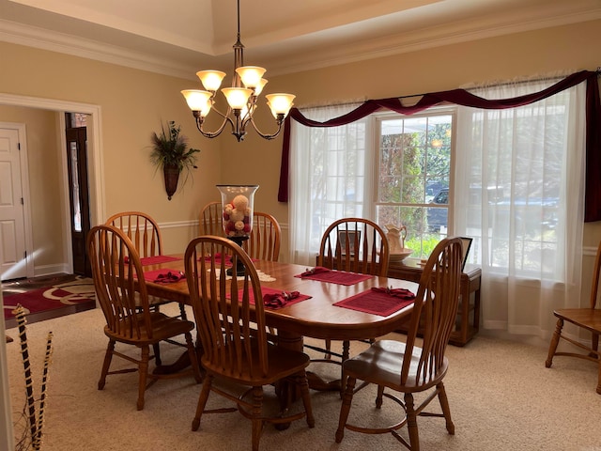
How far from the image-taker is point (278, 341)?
8.33ft

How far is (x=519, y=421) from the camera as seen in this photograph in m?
2.49

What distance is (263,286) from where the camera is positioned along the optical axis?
257 centimetres

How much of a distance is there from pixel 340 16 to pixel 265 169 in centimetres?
195

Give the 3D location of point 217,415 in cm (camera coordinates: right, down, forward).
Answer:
(-46, 106, 254)

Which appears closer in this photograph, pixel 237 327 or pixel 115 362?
pixel 237 327

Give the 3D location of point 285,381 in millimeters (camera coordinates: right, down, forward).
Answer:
(-80, 859, 2496)

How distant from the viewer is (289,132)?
15.9 ft

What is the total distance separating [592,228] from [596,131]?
0.71 m

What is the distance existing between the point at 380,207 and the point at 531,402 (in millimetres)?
2167

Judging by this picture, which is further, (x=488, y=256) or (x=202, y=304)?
(x=488, y=256)

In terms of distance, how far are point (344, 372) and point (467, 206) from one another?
2.10 meters

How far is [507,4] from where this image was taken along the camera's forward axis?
3.33 meters

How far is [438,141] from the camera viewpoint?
4012 millimetres

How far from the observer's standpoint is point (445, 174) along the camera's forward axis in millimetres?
3986

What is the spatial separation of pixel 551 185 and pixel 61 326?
4.24 m

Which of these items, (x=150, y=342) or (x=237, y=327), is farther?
(x=150, y=342)

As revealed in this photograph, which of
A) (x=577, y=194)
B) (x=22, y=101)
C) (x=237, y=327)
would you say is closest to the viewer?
(x=237, y=327)

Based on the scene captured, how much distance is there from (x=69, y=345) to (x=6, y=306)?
5.28 ft

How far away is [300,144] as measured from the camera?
15.8 ft

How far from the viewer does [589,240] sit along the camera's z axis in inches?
132

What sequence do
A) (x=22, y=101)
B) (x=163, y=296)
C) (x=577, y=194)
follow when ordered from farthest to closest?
1. (x=22, y=101)
2. (x=577, y=194)
3. (x=163, y=296)

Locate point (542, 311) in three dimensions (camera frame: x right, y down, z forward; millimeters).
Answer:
(1863, 662, 3500)
